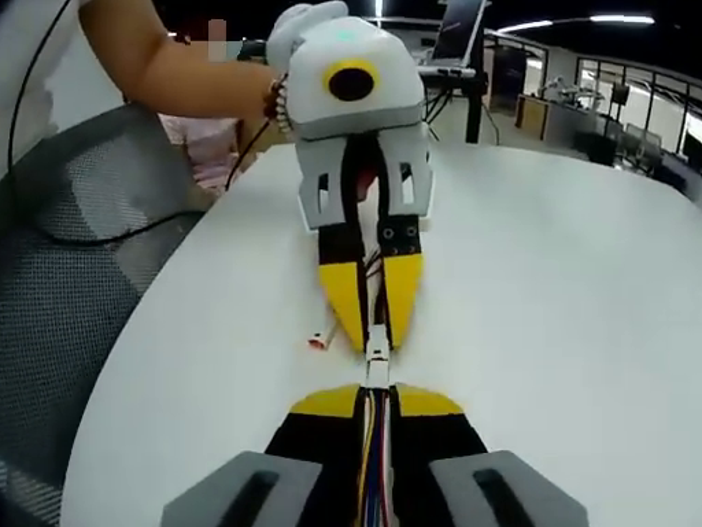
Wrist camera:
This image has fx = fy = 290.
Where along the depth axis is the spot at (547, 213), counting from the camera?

28.3 centimeters.

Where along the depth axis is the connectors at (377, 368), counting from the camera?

13.5 centimeters.

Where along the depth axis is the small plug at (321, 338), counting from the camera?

16.4 centimeters.

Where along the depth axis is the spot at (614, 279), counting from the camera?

18.6 centimeters.

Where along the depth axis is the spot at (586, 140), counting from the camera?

312.3 centimeters.

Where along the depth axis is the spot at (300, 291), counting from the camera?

20.2 centimeters.

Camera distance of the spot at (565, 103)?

327.5 centimeters.

